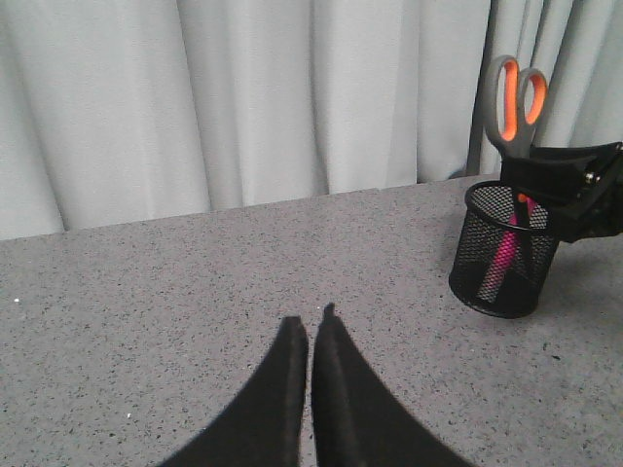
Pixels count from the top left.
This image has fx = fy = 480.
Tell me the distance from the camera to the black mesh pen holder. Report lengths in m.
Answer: 0.412
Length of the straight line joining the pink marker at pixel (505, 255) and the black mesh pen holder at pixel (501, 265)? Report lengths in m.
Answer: 0.011
